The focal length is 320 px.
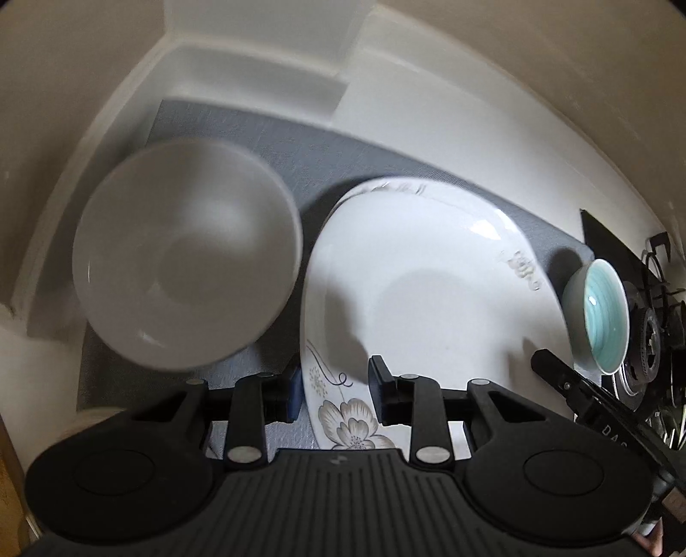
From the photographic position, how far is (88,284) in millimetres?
116

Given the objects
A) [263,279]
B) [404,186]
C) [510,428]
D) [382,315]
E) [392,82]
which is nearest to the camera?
[510,428]

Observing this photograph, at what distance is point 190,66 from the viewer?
182 millimetres

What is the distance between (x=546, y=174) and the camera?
1.085 ft

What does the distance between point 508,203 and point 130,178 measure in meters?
0.31

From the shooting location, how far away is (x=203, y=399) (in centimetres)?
8.5

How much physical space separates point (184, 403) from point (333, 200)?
17.3cm

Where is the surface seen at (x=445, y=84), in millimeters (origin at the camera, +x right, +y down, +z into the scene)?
(123, -239, 305)

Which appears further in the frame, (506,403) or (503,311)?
(503,311)

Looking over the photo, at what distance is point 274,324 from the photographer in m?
0.19

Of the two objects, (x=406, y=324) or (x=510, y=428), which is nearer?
(x=510, y=428)

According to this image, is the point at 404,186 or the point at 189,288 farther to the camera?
the point at 404,186

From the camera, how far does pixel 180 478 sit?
4.8cm

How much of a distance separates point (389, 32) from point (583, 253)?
1.132ft

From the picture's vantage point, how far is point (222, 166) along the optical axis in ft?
0.49

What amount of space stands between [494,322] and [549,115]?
1.007 ft

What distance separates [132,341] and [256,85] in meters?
0.20

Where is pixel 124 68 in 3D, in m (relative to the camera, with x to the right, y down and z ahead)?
(-0.140, -0.143, 0.134)

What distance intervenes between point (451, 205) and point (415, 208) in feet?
0.10

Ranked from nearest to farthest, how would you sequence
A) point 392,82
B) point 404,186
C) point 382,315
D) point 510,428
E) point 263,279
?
point 510,428, point 263,279, point 382,315, point 404,186, point 392,82

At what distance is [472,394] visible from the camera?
88 millimetres

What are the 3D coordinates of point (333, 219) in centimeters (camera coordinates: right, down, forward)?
(-0.4, -3.8, 17.2)

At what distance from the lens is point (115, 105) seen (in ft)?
0.46
